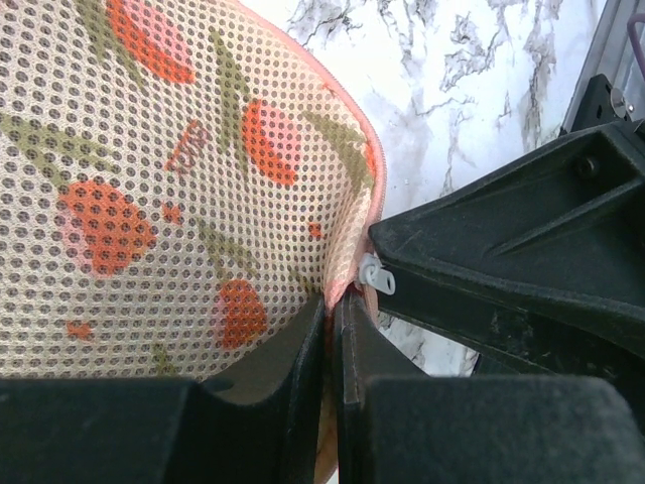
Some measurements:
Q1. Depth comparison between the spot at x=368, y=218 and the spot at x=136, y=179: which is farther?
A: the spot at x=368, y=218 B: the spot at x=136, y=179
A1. A: the spot at x=368, y=218

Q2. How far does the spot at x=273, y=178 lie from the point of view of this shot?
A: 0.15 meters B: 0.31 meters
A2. A: 0.15 meters

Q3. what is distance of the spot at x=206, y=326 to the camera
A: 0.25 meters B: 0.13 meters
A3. B: 0.13 meters

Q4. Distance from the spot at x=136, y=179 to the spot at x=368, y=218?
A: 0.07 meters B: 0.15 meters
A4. A: 0.07 meters

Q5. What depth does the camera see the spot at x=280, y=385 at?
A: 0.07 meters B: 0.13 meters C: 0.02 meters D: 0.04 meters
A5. A: 0.07 meters

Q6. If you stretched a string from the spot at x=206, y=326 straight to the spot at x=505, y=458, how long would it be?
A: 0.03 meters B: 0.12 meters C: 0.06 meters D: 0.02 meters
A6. B: 0.12 meters

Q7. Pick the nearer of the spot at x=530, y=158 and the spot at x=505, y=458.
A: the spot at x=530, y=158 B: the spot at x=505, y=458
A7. B: the spot at x=505, y=458

